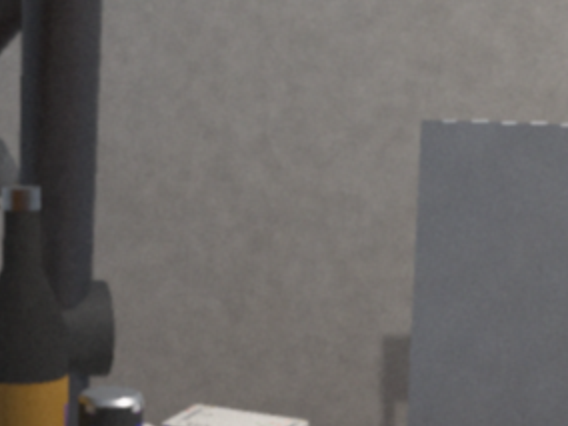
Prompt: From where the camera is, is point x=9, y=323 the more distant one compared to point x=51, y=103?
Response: Nope

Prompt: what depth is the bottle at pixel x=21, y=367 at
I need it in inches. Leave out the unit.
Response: 34.0

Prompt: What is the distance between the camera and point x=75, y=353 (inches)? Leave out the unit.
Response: 41.3

